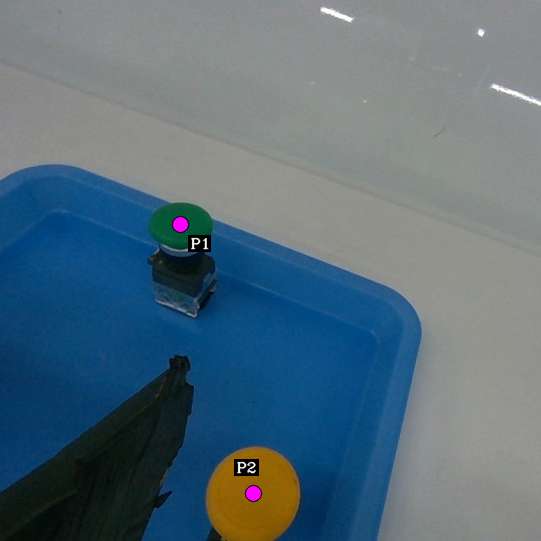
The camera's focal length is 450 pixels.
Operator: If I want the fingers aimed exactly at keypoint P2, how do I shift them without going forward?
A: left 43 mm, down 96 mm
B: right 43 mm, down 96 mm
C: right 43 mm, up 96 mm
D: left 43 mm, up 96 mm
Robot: A: left 43 mm, down 96 mm
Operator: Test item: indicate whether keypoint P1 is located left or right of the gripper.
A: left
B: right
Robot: A: left
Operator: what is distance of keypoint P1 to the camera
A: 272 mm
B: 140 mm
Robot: A: 272 mm
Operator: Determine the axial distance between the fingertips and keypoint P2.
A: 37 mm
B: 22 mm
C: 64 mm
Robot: A: 37 mm
